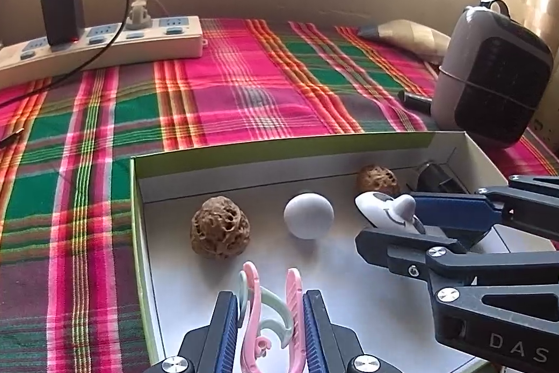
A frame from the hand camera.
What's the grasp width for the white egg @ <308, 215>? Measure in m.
Something like 0.026 m.
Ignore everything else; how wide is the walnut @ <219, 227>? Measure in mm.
That'd be about 28 mm.
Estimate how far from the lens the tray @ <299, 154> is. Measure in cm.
I'd estimate 19.0 cm.
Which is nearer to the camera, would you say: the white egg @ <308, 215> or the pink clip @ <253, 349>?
Looks like the pink clip.
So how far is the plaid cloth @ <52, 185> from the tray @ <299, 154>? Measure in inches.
6.2 in
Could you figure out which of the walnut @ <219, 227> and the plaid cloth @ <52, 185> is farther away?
The plaid cloth, by depth.
